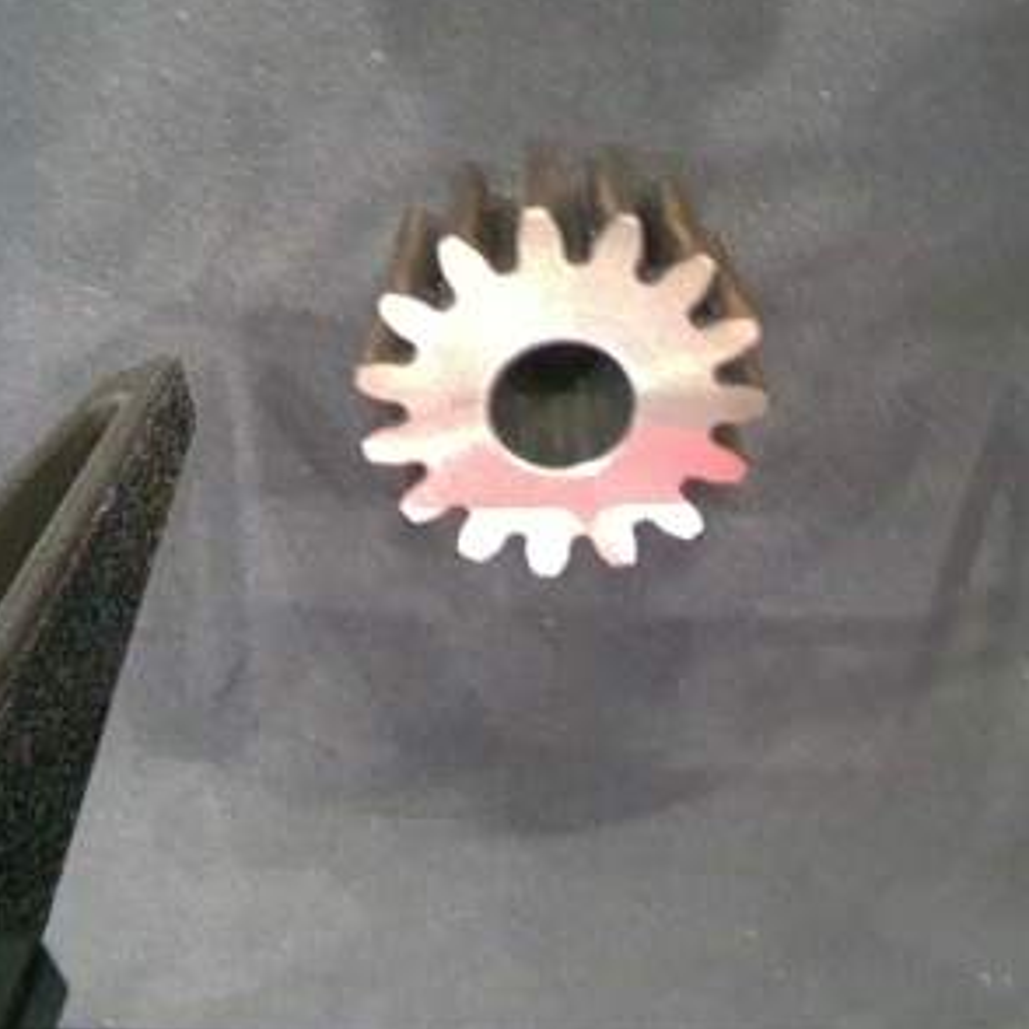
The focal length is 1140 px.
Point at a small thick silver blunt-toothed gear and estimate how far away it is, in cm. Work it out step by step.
Position in the image: (558, 369)
Edge pixels: (379, 310), (752, 419)
Size in the image = √((752 − 379)² + (419 − 310)²) = 389 px
True size ≈ 4.0 cm
Depth = focal length × true size ÷ size in the image = 1140 × 4.0 ÷ 389 = 11.7 cm
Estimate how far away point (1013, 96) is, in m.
0.125
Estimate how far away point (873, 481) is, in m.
0.150
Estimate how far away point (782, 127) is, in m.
0.126
